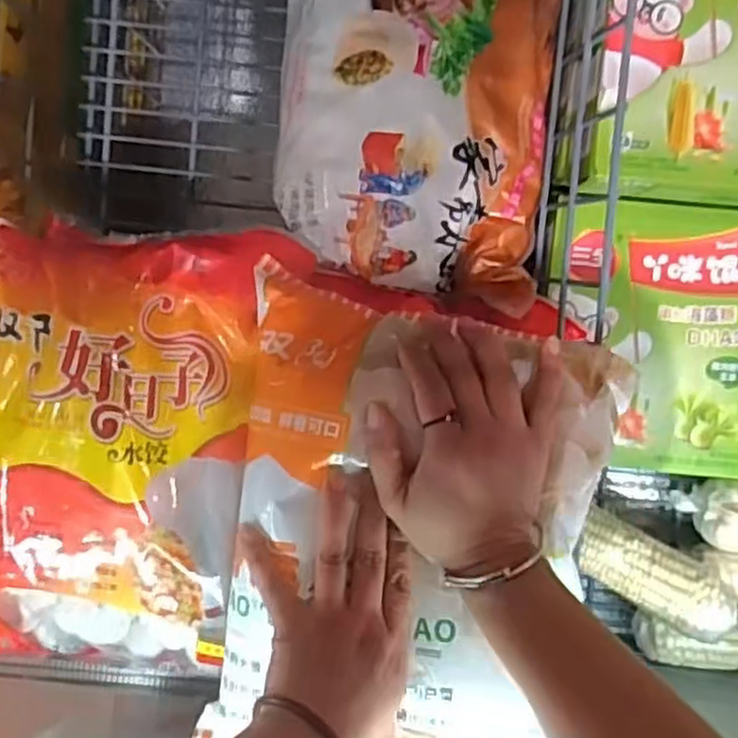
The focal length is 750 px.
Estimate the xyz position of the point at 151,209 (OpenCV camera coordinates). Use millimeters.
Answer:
(-265, -194, 899)

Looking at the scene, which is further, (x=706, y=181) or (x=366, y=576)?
(x=706, y=181)

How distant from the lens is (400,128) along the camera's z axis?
20.40 inches

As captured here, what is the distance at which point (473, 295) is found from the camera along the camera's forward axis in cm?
56.3

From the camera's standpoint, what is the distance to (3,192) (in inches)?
22.46

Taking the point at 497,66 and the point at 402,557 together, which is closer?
the point at 402,557

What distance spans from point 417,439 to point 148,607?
8.53 inches

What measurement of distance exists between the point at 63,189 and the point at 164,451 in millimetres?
316

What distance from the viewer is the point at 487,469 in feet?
1.375

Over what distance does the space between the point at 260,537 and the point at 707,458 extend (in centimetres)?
35.9

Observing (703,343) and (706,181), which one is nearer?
(706,181)

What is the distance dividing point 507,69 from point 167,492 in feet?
1.237

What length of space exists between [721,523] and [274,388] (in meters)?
0.384

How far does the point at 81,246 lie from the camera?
51.0cm

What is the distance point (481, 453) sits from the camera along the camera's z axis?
417mm

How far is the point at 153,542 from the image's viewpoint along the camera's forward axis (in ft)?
1.595

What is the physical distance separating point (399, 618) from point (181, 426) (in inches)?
7.13

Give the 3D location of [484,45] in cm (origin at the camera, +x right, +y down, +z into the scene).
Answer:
(8.2, -23.0, 52.7)

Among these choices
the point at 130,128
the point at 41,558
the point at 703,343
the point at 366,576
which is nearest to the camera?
the point at 366,576

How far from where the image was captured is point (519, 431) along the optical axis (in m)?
0.429

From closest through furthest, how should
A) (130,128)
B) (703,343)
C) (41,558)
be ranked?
(41,558) → (703,343) → (130,128)

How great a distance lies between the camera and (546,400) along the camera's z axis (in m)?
0.439

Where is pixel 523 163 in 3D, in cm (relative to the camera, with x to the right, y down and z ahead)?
(11.2, -15.0, 54.5)
